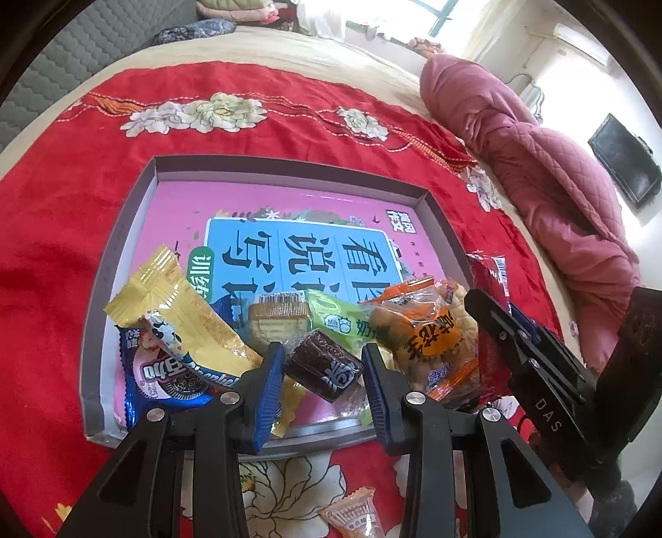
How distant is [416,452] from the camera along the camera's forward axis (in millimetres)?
57

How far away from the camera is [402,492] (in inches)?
5.04

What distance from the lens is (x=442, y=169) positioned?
1.223 feet

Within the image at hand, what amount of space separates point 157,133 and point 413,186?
0.314 meters

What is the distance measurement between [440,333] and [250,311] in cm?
11.3

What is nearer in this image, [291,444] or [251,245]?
[291,444]

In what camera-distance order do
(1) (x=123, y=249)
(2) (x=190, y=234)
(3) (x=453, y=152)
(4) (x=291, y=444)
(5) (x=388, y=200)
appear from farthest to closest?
1. (3) (x=453, y=152)
2. (5) (x=388, y=200)
3. (2) (x=190, y=234)
4. (1) (x=123, y=249)
5. (4) (x=291, y=444)

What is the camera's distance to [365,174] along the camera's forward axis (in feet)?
0.806

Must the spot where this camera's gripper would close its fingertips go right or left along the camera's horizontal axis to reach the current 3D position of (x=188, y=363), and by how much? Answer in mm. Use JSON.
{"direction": "left", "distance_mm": 57}

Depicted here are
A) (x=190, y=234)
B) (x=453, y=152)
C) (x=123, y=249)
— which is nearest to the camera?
(x=123, y=249)

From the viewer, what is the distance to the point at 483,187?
41.1 cm

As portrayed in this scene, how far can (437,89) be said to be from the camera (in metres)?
0.521

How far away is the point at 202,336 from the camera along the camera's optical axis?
100mm

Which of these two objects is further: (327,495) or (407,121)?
(407,121)

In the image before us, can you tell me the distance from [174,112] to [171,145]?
8.8 cm

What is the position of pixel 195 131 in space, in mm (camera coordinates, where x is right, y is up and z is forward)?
(-157, 185, 241)

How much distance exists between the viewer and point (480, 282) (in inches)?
5.96

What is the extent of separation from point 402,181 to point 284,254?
162 millimetres

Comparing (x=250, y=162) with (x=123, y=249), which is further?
(x=250, y=162)

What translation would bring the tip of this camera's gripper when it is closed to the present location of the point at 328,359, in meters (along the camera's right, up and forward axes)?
(0.001, 0.003, -0.027)

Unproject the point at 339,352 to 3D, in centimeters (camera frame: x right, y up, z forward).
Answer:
(0.6, -3.0, 10.8)

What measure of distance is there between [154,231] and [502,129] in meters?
0.775

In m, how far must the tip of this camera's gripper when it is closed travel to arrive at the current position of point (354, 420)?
0.055

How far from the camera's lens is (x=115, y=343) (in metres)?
0.117

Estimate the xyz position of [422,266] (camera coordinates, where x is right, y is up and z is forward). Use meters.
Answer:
(0.096, 0.018, 0.242)

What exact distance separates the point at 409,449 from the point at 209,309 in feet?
0.323

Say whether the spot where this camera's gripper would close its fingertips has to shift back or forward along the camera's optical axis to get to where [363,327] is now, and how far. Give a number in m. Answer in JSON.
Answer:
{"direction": "forward", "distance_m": 0.032}
